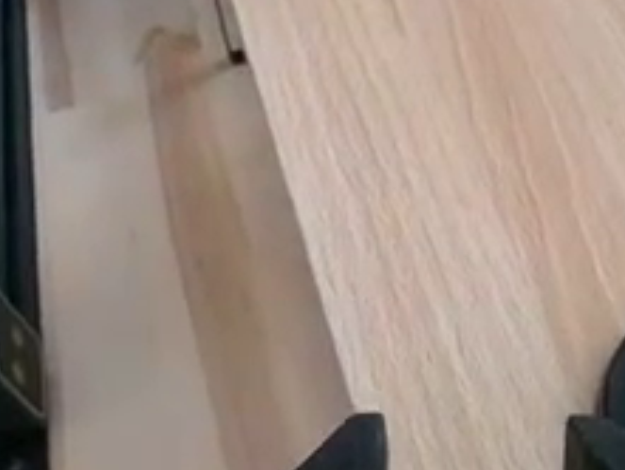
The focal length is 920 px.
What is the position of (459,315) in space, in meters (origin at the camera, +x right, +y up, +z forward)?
(0.037, -0.020, 0.224)

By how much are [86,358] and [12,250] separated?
0.080m

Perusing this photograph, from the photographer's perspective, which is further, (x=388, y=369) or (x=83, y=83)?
(x=83, y=83)

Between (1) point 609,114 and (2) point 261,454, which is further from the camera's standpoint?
(2) point 261,454

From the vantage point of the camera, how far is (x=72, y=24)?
22.43 inches

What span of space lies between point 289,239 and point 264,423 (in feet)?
0.316

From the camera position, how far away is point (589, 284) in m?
0.225

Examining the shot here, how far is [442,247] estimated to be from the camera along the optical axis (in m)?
0.238

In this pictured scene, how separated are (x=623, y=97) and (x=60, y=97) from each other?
35.0 centimetres

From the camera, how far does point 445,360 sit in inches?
8.53

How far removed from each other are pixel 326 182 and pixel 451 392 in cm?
7.4

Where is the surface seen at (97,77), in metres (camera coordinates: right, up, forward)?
(-0.117, 0.086, 0.535)

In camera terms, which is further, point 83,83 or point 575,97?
point 83,83

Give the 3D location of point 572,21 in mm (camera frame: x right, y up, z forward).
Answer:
(84, 68, 291)

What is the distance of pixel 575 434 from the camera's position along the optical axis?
0.320ft

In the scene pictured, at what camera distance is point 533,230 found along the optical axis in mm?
238

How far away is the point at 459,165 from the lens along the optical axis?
25.7 centimetres

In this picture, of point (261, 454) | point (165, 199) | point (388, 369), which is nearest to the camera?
point (388, 369)

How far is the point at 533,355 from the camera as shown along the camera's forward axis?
0.214m

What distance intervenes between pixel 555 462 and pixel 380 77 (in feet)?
0.442

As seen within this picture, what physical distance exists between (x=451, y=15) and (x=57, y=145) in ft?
0.886

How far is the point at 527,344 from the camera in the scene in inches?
8.52

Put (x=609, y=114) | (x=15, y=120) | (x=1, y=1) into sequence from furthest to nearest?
(x=1, y=1) → (x=15, y=120) → (x=609, y=114)
